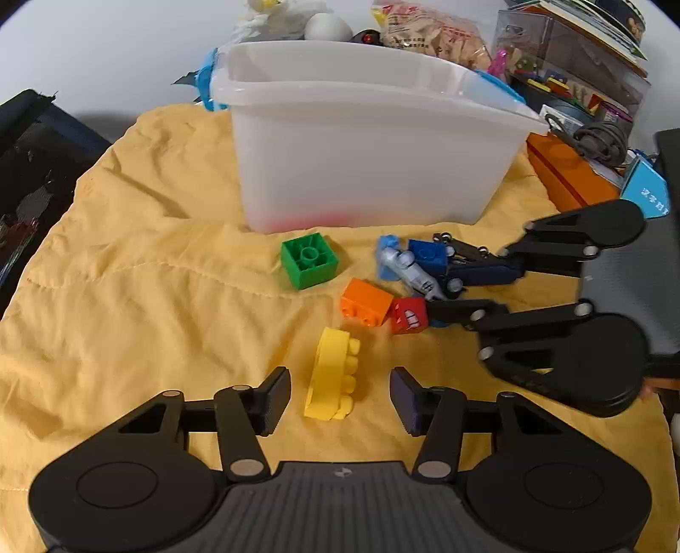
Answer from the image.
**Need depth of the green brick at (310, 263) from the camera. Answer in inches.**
Approximately 9.1 in.

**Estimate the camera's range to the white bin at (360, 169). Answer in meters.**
0.229 m.

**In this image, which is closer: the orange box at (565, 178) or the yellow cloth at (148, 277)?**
The yellow cloth.

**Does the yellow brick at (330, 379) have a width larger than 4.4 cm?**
No

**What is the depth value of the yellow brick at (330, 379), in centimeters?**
Looks like 17.2 cm.

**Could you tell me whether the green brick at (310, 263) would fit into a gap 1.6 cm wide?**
No

